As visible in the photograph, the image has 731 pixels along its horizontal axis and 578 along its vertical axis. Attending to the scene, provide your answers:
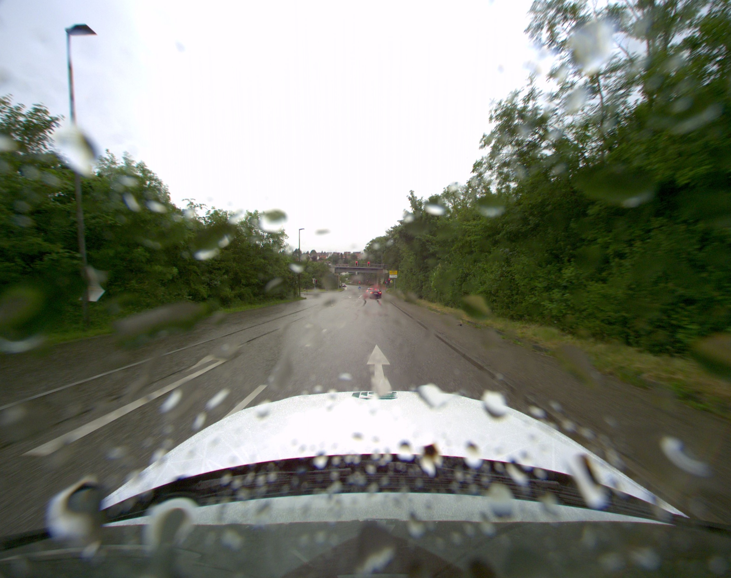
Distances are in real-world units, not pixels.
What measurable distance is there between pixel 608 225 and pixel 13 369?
1463 centimetres

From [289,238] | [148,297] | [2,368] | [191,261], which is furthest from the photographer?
[289,238]

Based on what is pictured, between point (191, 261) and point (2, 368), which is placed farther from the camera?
point (191, 261)

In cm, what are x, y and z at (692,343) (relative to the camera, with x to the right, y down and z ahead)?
(540, 92, 458)

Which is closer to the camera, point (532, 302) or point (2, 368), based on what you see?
point (2, 368)

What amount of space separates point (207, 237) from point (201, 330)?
1052 cm

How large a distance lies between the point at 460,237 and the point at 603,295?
499 inches

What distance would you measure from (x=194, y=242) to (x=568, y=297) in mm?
19245

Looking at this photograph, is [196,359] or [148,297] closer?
[196,359]

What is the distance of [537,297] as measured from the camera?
8.53m

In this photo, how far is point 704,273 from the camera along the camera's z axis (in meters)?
4.63

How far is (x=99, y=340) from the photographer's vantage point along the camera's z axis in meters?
8.18

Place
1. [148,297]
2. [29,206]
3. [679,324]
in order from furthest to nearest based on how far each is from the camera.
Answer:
[148,297], [29,206], [679,324]

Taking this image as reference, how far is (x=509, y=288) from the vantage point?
1089cm

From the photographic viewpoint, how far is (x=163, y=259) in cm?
1363

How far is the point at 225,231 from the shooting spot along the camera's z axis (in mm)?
21791

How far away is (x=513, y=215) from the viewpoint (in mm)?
10293

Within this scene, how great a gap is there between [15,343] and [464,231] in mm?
19083

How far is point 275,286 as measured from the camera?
2860 cm

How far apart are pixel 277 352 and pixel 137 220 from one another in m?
10.9

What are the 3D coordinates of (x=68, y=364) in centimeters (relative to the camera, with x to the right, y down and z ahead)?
(-623, 157, 565)

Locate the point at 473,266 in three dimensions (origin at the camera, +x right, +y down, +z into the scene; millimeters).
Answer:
(5727, -1170, 15294)

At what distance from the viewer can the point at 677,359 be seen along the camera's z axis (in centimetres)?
469
